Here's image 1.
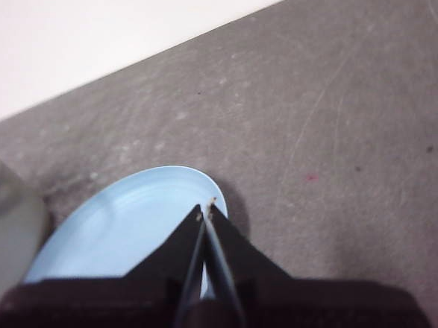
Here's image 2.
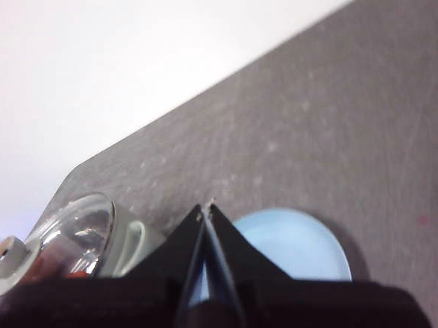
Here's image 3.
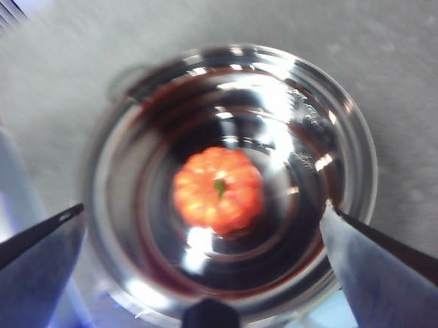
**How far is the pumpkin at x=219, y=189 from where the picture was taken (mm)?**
288

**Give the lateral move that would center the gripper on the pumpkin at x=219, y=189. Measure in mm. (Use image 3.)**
right by 13

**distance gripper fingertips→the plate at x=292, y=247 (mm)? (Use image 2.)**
266

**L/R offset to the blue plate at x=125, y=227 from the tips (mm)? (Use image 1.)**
left by 79

